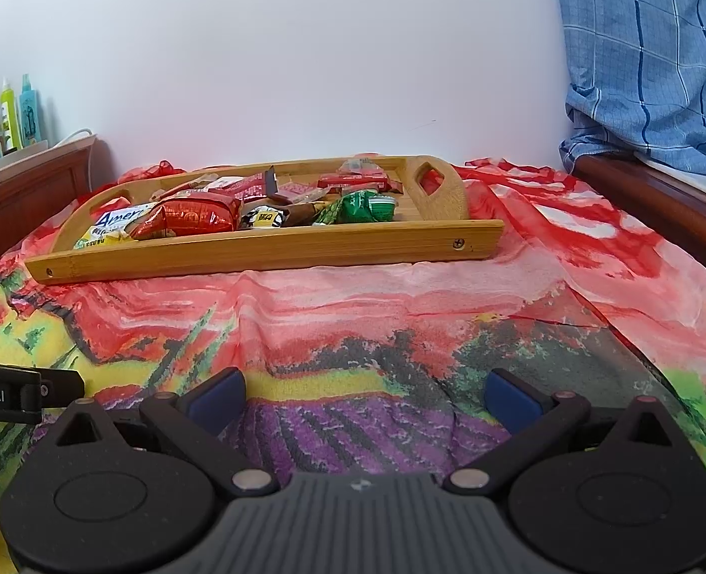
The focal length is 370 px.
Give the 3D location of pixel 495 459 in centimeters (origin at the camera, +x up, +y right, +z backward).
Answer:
(-3.3, 2.7, -6.2)

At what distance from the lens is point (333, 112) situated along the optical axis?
61.5 cm

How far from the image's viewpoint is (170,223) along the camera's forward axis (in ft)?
0.80

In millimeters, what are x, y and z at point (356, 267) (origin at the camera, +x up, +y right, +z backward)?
(12, 2, -237)

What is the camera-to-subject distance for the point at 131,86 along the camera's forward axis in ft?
1.92

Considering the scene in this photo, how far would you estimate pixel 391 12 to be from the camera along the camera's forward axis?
51.5 cm

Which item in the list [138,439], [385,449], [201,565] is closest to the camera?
[201,565]

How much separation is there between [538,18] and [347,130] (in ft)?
1.40

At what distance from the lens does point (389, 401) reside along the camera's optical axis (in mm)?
150

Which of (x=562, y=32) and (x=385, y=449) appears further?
(x=562, y=32)

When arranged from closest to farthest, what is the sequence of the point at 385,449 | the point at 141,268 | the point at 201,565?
the point at 201,565 → the point at 385,449 → the point at 141,268

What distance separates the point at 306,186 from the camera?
0.37m

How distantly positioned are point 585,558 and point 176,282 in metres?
0.25

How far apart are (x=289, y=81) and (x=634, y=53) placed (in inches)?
24.98

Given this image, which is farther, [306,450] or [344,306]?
[344,306]

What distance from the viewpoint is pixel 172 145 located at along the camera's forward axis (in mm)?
651

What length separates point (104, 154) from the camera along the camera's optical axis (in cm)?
65.6

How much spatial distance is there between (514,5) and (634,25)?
0.23 m

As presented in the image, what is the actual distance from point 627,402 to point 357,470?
0.12m

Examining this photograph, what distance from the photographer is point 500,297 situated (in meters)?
0.20

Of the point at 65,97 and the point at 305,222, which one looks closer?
the point at 305,222

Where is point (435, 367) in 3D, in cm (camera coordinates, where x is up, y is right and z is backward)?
(-3.6, 3.7, -16.2)

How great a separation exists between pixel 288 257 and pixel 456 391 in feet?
0.45
